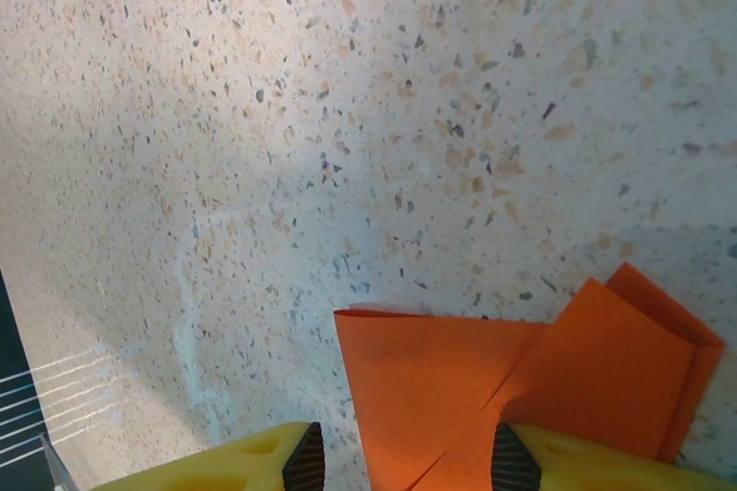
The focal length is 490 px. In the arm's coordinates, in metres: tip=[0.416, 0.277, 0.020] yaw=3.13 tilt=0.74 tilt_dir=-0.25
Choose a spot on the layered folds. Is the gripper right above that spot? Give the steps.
Layered folds: at (440, 386)
Where the gripper would land: (444, 421)
Offset right in the image ≈ -0.001 m
Offset up in the image ≈ 0.008 m
Image right, in the arm's axes = (cos(yaw), sin(yaw)) = (cos(3.13), sin(3.13)) = (-1.000, 0.012)
Image up, in the arm's axes = (-sin(yaw), cos(yaw)) = (-0.012, -1.000)
Move = offset right × image right + offset up × image up = -0.001 × (-1.000, 0.012) + 0.008 × (-0.012, -1.000) = (0.001, -0.008) m
Target = tip + move = (0.416, 0.277) + (0.001, -0.008) = (0.417, 0.269) m
Length of the move = √(0.001² + (-0.008)²) = 0.008 m
Lined up (within 0.02 m)? 0.008 < 0.02, so yes
